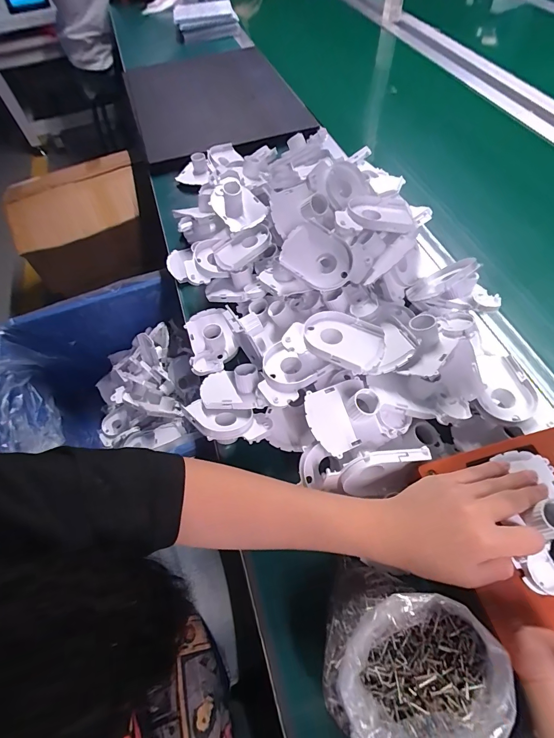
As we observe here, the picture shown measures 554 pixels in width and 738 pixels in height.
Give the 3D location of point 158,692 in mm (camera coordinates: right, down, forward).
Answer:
(-100, 273, 295)

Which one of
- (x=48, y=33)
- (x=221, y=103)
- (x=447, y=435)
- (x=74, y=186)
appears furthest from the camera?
(x=48, y=33)

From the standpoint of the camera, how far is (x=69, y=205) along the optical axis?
1.10 m

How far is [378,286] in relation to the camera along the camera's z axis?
435 mm

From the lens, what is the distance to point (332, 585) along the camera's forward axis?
12.72 inches

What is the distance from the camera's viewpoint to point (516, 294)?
1707mm

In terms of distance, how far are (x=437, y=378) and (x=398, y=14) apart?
1.20 meters

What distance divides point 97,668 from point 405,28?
149.5 cm

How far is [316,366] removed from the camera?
0.38m

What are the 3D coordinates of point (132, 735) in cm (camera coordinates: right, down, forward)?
(-8.9, 22.7, 21.6)

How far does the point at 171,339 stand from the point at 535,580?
73.7 cm

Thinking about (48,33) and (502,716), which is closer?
(502,716)

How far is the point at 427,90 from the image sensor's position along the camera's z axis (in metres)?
1.20

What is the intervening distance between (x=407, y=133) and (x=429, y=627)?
1.56 meters

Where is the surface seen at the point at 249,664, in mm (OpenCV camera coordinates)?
(-37, 397, 469)

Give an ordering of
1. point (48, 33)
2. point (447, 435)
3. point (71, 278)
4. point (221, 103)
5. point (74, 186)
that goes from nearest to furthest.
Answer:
point (447, 435), point (221, 103), point (74, 186), point (71, 278), point (48, 33)

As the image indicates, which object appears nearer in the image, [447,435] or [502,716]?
[502,716]

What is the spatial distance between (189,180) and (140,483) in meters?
0.60

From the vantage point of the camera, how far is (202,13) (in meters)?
0.92

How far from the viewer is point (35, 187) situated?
3.734 ft

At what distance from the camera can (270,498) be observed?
30.6 cm

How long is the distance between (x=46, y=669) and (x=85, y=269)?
1.20 m
